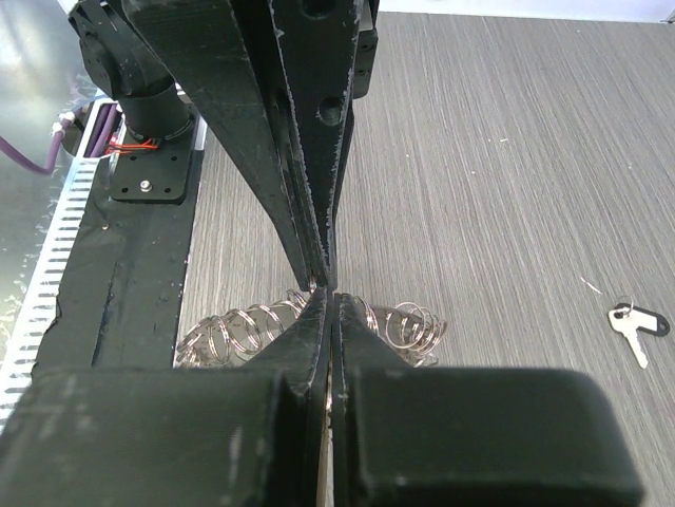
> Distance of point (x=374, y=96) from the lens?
490 mm.
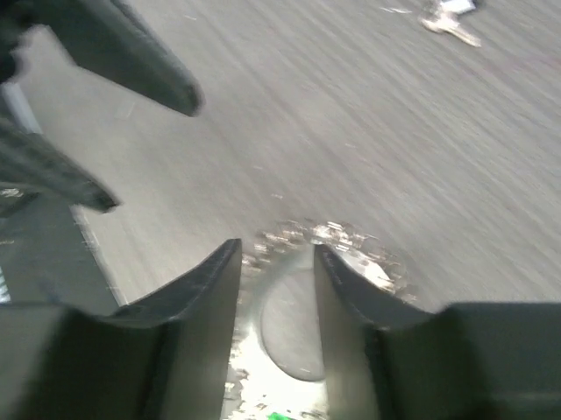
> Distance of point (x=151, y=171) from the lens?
339 mm.
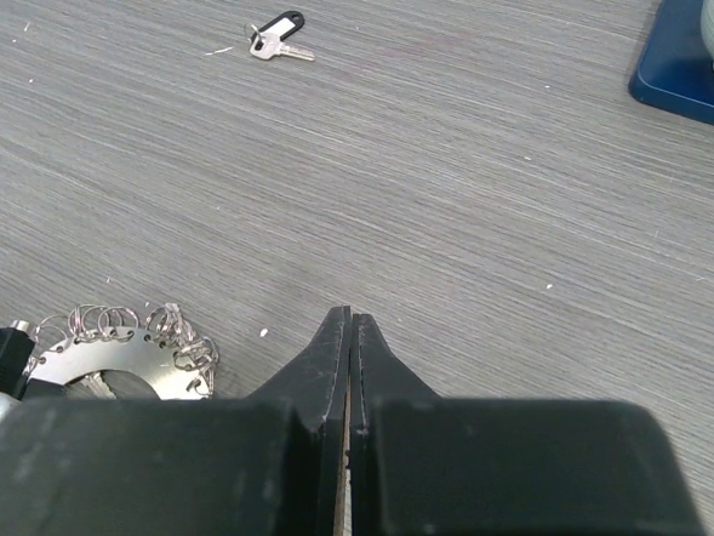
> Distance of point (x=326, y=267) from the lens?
298 mm.
